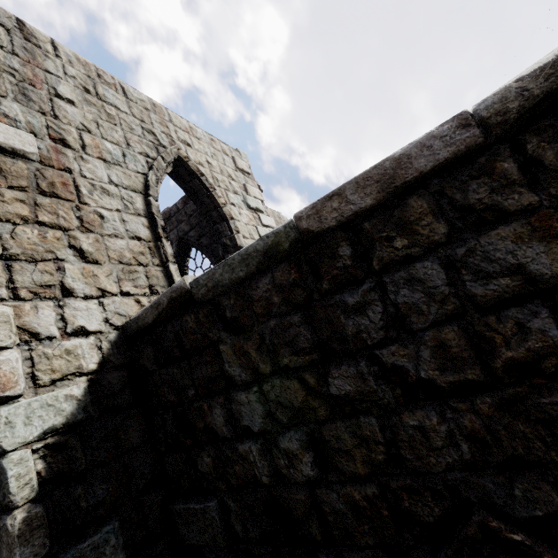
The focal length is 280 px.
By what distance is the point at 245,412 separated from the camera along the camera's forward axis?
2439 millimetres

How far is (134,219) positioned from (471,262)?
4097 millimetres

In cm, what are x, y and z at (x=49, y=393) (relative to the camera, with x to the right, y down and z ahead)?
(-203, 102, 253)

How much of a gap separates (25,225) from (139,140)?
105 inches

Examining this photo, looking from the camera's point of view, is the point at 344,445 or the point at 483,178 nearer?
the point at 483,178

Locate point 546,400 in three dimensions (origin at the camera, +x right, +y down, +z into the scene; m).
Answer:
(1.39, 0.63, 1.46)

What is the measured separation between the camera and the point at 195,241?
28.9 feet

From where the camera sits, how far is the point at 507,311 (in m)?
1.54

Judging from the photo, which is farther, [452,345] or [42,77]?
[42,77]

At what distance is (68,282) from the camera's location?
3033 mm

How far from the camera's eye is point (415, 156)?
5.65 feet

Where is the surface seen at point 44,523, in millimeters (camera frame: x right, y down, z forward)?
(-1776, 1851, 2169)

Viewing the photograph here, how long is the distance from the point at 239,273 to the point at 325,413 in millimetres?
1281

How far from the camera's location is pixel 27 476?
86.4 inches

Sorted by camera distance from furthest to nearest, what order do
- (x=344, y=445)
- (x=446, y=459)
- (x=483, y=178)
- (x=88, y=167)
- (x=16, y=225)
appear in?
1. (x=88, y=167)
2. (x=16, y=225)
3. (x=344, y=445)
4. (x=446, y=459)
5. (x=483, y=178)

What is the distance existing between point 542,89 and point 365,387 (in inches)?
75.8

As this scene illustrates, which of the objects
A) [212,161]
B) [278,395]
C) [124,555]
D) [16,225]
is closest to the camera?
[278,395]

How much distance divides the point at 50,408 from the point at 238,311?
72.4 inches

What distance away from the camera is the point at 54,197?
129 inches

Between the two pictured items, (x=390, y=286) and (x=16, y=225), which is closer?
(x=390, y=286)

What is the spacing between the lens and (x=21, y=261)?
2771mm

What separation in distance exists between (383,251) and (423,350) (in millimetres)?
663

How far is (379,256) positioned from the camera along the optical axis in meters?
1.87
